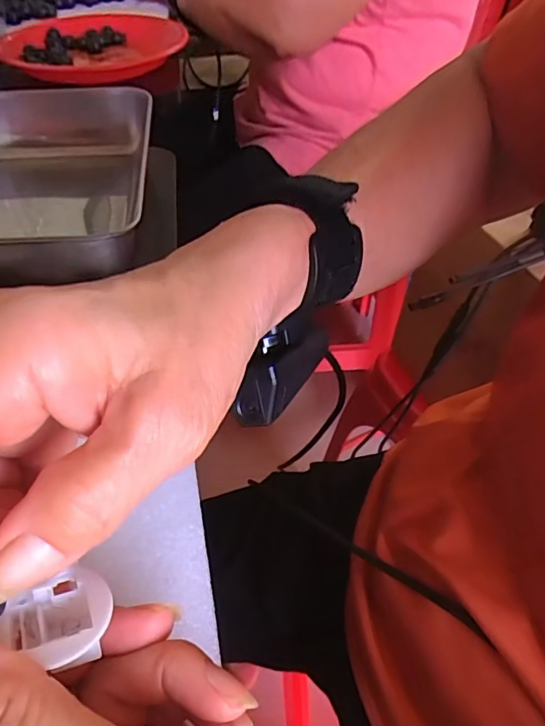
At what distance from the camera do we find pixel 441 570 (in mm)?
244

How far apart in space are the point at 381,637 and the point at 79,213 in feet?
1.959

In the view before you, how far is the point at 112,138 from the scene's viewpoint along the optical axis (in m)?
0.491

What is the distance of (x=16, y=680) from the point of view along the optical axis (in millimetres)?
94

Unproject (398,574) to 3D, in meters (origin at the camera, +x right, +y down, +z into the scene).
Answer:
(0.067, 0.116, 0.260)

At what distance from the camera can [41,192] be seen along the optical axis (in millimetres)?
529

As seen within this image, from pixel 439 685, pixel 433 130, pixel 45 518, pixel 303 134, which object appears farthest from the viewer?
pixel 303 134

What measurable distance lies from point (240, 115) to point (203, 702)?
1.142 meters

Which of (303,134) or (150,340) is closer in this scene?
(150,340)

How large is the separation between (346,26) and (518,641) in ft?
2.803

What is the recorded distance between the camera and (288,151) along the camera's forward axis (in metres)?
0.960

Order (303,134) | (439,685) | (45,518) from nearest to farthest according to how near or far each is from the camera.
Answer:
(45,518), (439,685), (303,134)

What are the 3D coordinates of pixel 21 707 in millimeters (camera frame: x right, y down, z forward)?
(-53, 73, 89)

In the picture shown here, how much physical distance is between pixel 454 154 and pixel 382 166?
0.042m

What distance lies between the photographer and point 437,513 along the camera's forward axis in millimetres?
261

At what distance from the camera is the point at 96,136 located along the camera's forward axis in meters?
0.487

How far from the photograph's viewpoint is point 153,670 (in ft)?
0.402

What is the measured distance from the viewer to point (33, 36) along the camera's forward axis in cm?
71.8

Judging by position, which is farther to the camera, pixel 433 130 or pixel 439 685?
pixel 433 130

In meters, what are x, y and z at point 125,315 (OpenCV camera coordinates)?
(-0.038, -0.010, 0.128)

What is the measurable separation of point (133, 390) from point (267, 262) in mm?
73

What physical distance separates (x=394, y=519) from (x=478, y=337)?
36.1 centimetres

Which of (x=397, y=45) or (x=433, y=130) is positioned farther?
(x=397, y=45)
